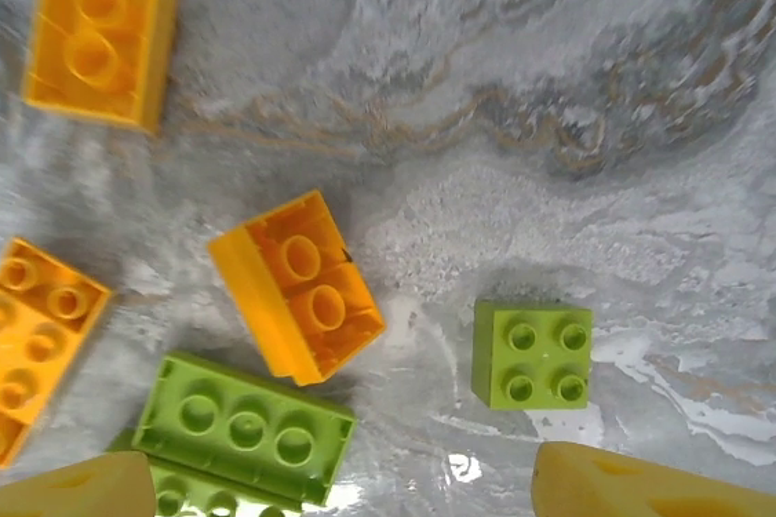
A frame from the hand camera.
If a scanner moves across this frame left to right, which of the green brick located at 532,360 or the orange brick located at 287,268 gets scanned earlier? the orange brick
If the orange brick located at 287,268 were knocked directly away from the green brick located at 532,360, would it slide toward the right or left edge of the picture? left
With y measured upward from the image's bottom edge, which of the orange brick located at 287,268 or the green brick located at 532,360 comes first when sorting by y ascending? the green brick
